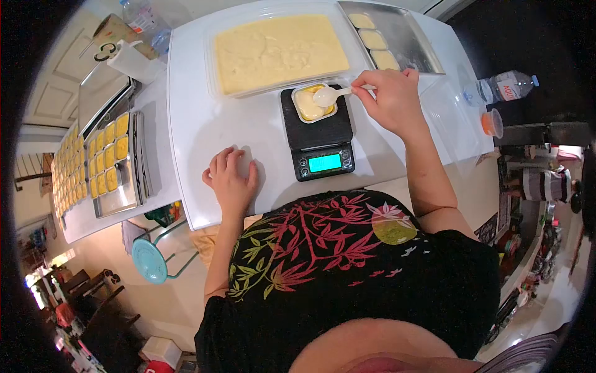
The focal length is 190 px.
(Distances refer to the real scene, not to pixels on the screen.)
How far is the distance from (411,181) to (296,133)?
23.7 centimetres

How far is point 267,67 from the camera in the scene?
30.1cm

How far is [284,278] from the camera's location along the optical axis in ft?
0.65

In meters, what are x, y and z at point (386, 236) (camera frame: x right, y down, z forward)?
(0.095, 0.050, 0.205)

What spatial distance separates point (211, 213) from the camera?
1.315 feet

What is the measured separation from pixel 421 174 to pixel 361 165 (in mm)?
171

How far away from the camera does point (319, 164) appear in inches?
15.31

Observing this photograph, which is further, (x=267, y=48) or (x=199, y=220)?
(x=199, y=220)

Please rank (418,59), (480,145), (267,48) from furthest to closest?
(480,145), (418,59), (267,48)

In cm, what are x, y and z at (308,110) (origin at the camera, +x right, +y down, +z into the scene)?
(0.5, -15.2, 33.0)

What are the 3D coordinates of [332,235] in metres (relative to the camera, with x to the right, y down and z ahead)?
(0.032, 0.051, 0.224)

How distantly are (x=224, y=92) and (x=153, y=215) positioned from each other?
3.118 ft

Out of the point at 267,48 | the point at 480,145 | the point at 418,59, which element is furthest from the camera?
the point at 480,145

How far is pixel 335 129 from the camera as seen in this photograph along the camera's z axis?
0.38 m

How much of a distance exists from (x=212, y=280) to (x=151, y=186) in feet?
1.25

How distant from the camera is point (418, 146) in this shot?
23.0 cm

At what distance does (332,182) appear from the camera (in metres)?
0.41

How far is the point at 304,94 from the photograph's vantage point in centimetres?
32.2

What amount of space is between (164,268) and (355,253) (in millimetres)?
1092

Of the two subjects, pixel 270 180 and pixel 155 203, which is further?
pixel 155 203

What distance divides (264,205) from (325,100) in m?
0.24

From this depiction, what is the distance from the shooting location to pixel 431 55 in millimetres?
396

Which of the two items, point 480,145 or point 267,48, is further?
point 480,145
